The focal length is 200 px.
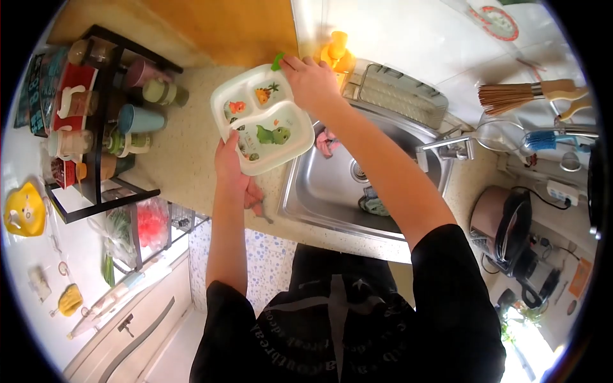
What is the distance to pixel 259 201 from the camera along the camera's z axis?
0.615 metres

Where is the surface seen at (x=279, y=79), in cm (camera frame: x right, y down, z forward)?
(-5.0, -24.9, 40.7)

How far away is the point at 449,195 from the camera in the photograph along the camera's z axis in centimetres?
56.3

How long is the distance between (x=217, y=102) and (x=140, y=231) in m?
0.782

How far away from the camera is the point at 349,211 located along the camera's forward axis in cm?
78.6

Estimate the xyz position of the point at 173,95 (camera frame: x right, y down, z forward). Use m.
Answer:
(-0.403, -0.292, 0.479)

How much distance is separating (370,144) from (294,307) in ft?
0.991

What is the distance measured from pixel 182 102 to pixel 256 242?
1210 millimetres

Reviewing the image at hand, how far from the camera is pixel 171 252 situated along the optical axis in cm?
119.9

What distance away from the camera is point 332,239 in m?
0.630

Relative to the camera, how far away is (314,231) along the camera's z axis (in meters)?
0.630

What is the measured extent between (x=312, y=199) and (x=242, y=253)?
39.9cm

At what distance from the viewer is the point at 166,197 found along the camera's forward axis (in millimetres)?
658

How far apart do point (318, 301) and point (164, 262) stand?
1.306 m

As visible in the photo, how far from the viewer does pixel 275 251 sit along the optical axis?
150.9cm

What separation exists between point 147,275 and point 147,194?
681mm

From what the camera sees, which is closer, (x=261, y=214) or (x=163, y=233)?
(x=261, y=214)

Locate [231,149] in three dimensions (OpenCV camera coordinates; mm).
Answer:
(-140, -77, 376)

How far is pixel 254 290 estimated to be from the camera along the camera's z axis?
1557mm
